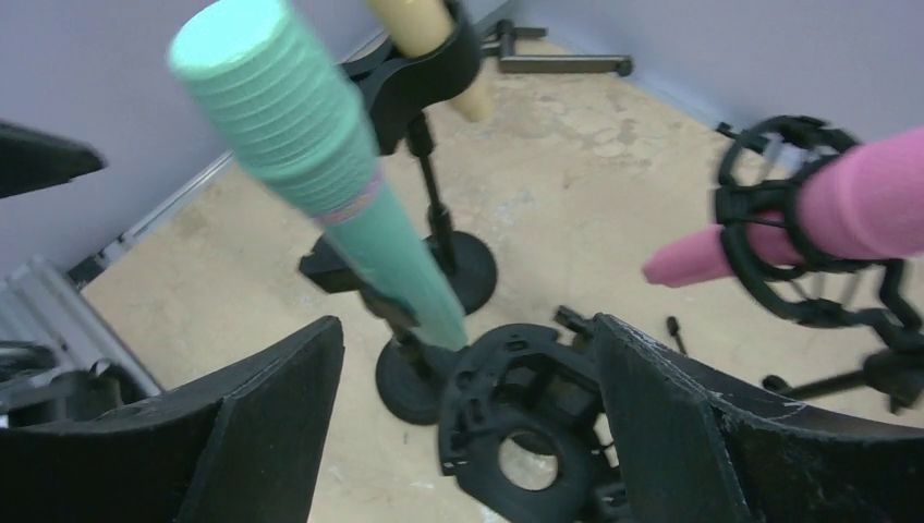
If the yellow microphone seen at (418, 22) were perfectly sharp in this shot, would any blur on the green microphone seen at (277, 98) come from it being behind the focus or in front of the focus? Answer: in front of the focus
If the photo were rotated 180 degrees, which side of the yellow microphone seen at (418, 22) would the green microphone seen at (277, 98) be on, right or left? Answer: right
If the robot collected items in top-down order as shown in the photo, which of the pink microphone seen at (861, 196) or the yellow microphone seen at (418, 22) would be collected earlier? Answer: the yellow microphone
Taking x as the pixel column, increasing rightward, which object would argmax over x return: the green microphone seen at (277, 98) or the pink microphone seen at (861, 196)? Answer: the pink microphone
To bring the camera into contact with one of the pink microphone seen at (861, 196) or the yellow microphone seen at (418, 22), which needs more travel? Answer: the yellow microphone
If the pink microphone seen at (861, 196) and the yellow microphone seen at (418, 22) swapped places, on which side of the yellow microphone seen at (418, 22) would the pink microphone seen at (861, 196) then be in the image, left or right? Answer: left
